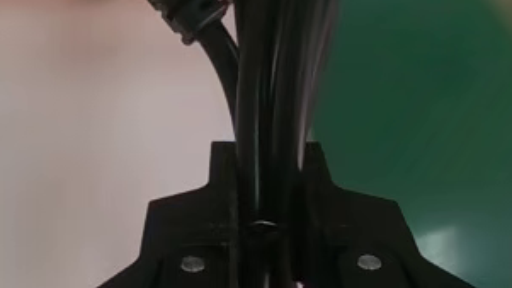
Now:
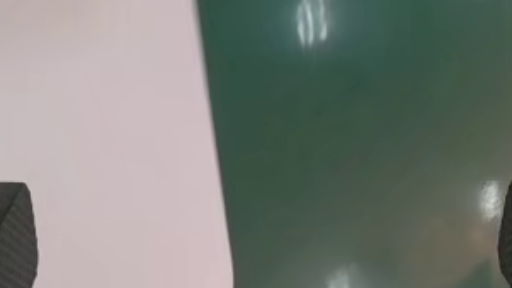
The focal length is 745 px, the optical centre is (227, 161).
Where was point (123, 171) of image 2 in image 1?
out of view
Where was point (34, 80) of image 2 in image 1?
out of view
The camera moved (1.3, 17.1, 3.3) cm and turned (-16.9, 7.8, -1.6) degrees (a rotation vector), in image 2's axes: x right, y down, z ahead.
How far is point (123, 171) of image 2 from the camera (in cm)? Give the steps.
In image 1: out of view, so can't triangulate
Depth by eye ≈ 34.8 cm
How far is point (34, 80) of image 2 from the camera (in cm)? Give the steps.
In image 1: out of view, so can't triangulate
Depth by eye ≈ 30.8 cm
